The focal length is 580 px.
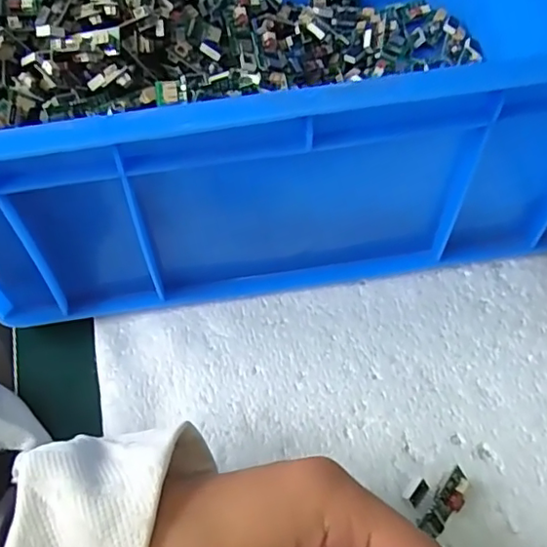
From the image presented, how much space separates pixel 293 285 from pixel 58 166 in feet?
0.458

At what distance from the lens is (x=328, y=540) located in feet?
0.654

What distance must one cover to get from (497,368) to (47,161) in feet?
0.752

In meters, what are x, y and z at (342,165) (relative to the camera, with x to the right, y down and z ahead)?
(0.030, -0.047, 0.260)

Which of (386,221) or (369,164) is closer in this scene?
(369,164)

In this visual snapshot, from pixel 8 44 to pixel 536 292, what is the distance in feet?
0.950

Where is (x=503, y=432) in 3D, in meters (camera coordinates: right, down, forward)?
(0.106, 0.074, 0.279)

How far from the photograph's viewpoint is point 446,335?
304mm

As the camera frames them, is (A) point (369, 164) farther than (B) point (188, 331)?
No

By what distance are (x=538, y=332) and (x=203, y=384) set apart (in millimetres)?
172

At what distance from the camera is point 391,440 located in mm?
276

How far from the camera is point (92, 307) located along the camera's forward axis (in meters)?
0.302

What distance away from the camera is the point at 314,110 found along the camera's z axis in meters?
0.211

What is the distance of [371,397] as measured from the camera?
287mm

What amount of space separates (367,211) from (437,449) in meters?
0.118

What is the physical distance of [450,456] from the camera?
0.273m

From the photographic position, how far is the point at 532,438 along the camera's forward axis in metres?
0.277

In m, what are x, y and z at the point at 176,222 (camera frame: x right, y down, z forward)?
(-0.047, -0.024, 0.277)

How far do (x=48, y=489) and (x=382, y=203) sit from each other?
0.195m

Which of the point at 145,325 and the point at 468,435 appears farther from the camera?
the point at 145,325

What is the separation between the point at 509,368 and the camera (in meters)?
0.295
